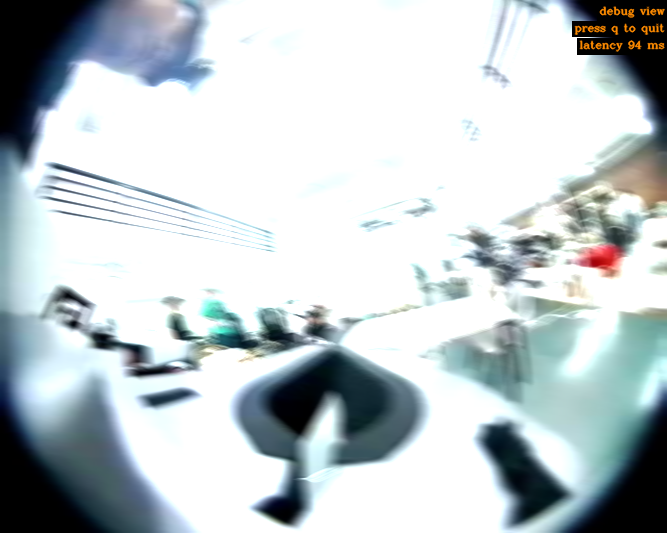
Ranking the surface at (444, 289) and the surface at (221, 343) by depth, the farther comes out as the surface at (444, 289).
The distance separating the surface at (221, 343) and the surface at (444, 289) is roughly 4.4 m.
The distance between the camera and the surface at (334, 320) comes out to 4.4 m.
